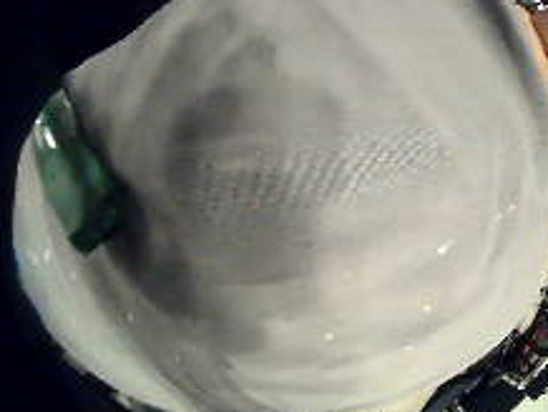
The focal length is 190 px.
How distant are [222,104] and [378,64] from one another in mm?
77

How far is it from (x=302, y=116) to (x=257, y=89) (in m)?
0.023

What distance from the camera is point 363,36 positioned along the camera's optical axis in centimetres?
6.7

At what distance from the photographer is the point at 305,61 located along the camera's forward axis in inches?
2.84

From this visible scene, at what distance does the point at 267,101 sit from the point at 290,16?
0.049 m

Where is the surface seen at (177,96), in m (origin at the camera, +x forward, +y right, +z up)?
(0.077, -0.046, 0.047)

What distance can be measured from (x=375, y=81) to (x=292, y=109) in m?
0.043

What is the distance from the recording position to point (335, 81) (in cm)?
7.3

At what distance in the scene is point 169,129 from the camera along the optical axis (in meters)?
0.079

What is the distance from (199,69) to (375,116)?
0.278 feet

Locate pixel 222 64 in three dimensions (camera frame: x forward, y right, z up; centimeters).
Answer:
(7.4, -2.7, 6.2)

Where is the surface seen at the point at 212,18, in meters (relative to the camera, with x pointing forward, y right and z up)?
(0.070, -0.038, 0.091)

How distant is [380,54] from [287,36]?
48 millimetres

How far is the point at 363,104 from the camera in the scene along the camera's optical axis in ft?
0.240

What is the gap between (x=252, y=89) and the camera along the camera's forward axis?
0.075 m

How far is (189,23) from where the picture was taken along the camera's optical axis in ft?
0.233

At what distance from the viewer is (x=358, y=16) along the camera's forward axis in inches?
2.52

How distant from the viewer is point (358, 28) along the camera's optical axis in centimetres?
6.6
